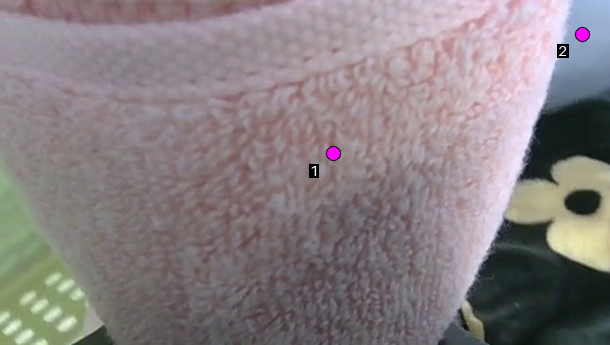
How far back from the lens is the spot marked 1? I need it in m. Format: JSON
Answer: {"value_m": 0.064}
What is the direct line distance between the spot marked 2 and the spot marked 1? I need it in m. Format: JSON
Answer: {"value_m": 0.486}
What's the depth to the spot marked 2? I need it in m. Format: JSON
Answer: {"value_m": 0.488}
